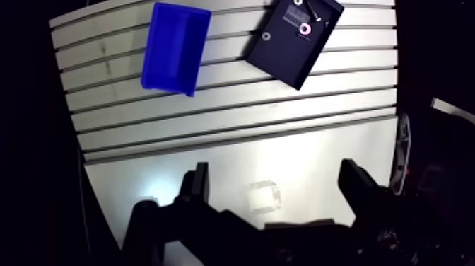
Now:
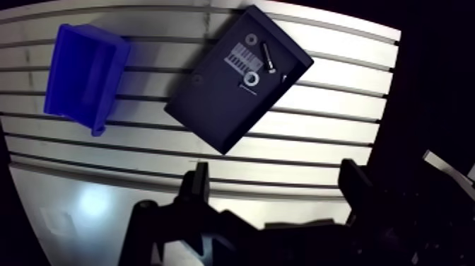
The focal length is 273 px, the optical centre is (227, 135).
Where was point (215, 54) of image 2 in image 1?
[275, 15]
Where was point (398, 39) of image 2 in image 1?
out of view
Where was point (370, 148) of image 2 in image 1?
[396, 70]
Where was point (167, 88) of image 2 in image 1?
[243, 48]
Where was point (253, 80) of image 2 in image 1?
[305, 29]
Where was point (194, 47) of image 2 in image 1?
[259, 13]
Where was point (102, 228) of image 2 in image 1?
hidden
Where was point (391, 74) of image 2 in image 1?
[394, 10]
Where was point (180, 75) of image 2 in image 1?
[252, 36]
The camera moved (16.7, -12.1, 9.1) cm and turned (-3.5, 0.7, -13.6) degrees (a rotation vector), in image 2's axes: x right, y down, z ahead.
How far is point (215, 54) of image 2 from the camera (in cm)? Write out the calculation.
Match in image 1: (275, 15)
Lens distortion: too large to triangulate
Estimated depth ≈ 40.0 cm
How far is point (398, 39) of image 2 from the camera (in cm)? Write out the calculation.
Match in image 1: out of view, so can't triangulate
Estimated depth ≈ 38.3 cm
